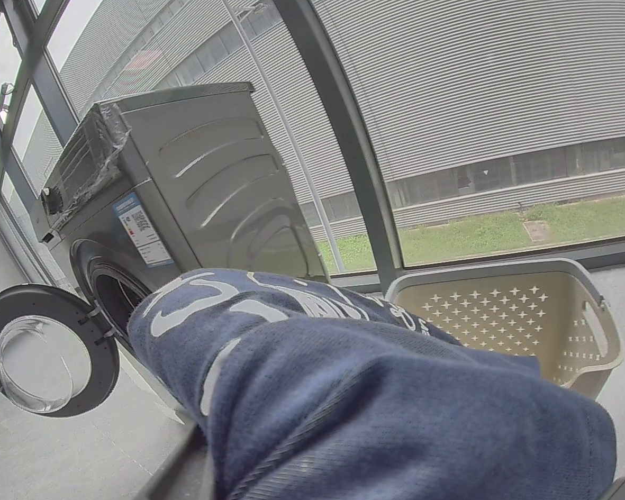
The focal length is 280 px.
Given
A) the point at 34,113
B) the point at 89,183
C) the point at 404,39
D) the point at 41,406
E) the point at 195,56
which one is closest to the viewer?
the point at 89,183

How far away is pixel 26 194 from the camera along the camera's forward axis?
70.30 inches

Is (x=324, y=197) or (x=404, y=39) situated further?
(x=324, y=197)

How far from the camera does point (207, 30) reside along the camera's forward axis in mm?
803

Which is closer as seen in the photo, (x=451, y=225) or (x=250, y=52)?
(x=250, y=52)

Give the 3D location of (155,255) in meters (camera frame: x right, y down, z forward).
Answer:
(-0.215, 0.007, 0.338)

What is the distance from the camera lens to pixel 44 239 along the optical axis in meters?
0.49

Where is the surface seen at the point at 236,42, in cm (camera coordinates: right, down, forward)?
(-22.2, -73.2, 80.5)

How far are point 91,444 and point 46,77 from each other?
207.3cm

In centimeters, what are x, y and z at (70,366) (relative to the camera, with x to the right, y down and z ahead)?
(-61.3, 30.9, 49.4)

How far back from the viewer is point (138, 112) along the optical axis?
0.962 feet

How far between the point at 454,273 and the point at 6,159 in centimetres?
358.7

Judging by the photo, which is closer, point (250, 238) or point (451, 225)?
point (250, 238)

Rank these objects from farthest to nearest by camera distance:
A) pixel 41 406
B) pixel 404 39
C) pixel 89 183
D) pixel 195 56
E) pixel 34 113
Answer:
pixel 34 113 → pixel 195 56 → pixel 404 39 → pixel 41 406 → pixel 89 183

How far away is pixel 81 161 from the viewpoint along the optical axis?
0.939 feet

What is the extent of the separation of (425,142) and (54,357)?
50.34 inches

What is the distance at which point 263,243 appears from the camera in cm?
50.4

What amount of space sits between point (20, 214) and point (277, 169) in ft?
12.14

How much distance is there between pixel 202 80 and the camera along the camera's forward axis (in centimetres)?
91.5

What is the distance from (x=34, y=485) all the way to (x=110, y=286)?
3.372 ft

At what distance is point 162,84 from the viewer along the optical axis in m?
0.97

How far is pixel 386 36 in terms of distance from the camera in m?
0.74

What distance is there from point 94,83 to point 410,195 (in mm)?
1639
